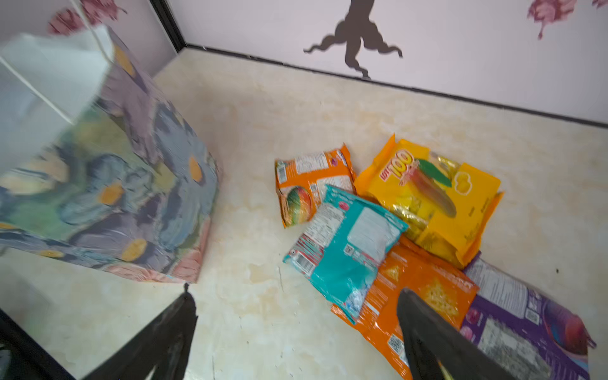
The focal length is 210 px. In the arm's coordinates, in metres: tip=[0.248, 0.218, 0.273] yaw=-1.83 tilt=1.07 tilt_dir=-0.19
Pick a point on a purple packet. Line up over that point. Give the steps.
Purple packet: pixel (510, 313)
Spot straight below the gripper: (314, 325)
Error right in the image ≈ 0.238 m
Error up in the image ≈ 0.007 m
Image right, in the arm's axes = (cos(yaw), sin(yaw)) = (cos(-1.83), sin(-1.83)) = (-0.256, -0.967)
Image up, in the arm's axes = (-sin(yaw), cos(yaw)) = (0.967, -0.256)
Move = error right × image right + error up × image up = 0.238 × (-0.256, -0.967) + 0.007 × (0.967, -0.256) = (-0.054, -0.232) m
Goal = tip + move = (0.248, 0.218) + (-0.054, -0.232) = (0.194, -0.014) m
Distance to move = √((-0.054)² + (-0.232)²) = 0.238 m
Lined up already (within 0.02 m)? 0.238 ≥ 0.02, so no
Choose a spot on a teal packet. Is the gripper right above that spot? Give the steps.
Teal packet: pixel (345, 243)
Spot straight below the gripper: (314, 325)
Error right in the image ≈ 0.052 m
Error up in the image ≈ 0.092 m
Image right, in the arm's axes = (cos(yaw), sin(yaw)) = (cos(-1.83), sin(-1.83)) = (-0.256, -0.967)
Image up, in the arm's axes = (-sin(yaw), cos(yaw)) = (0.967, -0.256)
Move = error right × image right + error up × image up = 0.052 × (-0.256, -0.967) + 0.092 × (0.967, -0.256) = (0.076, -0.074) m
Goal = tip + move = (0.248, 0.218) + (0.076, -0.074) = (0.324, 0.144) m
Distance to move = √(0.076² + (-0.074)²) = 0.106 m
Lined up (within 0.02 m)? 0.106 ≥ 0.02, so no
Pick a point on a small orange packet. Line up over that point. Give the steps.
Small orange packet: pixel (309, 184)
Spot straight below the gripper: (314, 325)
Error right in the image ≈ 0.003 m
Error up in the image ≈ 0.197 m
Image right, in the arm's axes = (cos(yaw), sin(yaw)) = (cos(-1.83), sin(-1.83)) = (-0.256, -0.967)
Image up, in the arm's axes = (-sin(yaw), cos(yaw)) = (0.967, -0.256)
Move = error right × image right + error up × image up = 0.003 × (-0.256, -0.967) + 0.197 × (0.967, -0.256) = (0.190, -0.053) m
Goal = tip + move = (0.248, 0.218) + (0.190, -0.053) = (0.438, 0.165) m
Distance to move = √(0.190² + (-0.053)²) = 0.197 m
Lined up already (within 0.02 m)? 0.197 ≥ 0.02, so no
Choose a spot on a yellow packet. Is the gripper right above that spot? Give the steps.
Yellow packet: pixel (427, 197)
Spot straight below the gripper: (314, 325)
Error right in the image ≈ 0.178 m
Error up in the image ≈ 0.144 m
Image right, in the arm's axes = (cos(yaw), sin(yaw)) = (cos(-1.83), sin(-1.83)) = (-0.256, -0.967)
Image up, in the arm's axes = (-sin(yaw), cos(yaw)) = (0.967, -0.256)
Move = error right × image right + error up × image up = 0.178 × (-0.256, -0.967) + 0.144 × (0.967, -0.256) = (0.094, -0.209) m
Goal = tip + move = (0.248, 0.218) + (0.094, -0.209) = (0.342, 0.009) m
Distance to move = √(0.094² + (-0.209)²) = 0.229 m
Lined up (within 0.02 m)? 0.229 ≥ 0.02, so no
